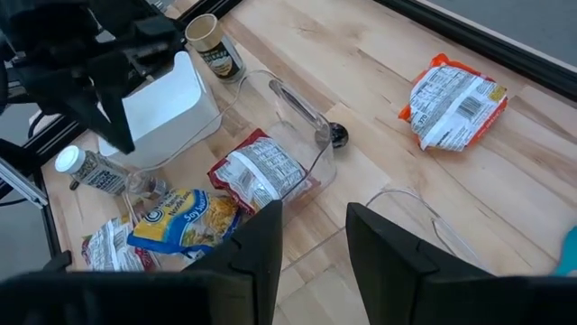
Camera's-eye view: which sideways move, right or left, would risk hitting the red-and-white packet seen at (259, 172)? left
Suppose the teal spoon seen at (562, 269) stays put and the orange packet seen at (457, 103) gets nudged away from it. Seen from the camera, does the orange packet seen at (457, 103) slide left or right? left
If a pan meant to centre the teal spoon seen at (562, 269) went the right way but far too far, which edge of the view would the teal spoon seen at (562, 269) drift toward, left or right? left
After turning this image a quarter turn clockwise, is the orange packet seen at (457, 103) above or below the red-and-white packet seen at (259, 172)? below
